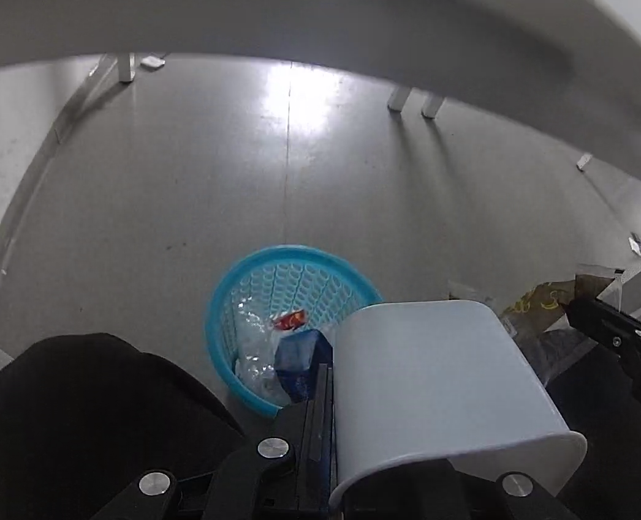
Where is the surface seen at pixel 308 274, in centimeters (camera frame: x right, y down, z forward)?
(-2.0, 2.4, 62.9)

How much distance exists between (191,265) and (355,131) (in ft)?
2.412

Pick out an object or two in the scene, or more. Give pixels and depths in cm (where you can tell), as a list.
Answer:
- wrapper (550, 303): 18.6 cm
- blue mesh waste basket (293, 273)
- white plastic cup (440, 377): 9.4 cm

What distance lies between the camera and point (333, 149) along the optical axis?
1147 millimetres

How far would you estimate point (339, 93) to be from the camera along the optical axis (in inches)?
53.17

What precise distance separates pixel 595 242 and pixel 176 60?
1.901 metres

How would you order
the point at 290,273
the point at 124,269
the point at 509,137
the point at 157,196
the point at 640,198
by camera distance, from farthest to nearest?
1. the point at 640,198
2. the point at 509,137
3. the point at 157,196
4. the point at 124,269
5. the point at 290,273

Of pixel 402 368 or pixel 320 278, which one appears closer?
pixel 402 368

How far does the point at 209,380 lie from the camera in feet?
2.239

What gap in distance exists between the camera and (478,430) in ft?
0.252

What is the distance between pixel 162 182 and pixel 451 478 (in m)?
0.996

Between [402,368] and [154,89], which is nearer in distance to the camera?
[402,368]

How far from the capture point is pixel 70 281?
0.709 m

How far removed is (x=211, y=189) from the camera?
3.098 ft

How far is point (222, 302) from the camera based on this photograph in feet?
1.725

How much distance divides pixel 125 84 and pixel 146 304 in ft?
2.940

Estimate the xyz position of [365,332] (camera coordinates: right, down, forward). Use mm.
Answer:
(14, 23, 119)

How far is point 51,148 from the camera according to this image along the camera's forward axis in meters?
0.860
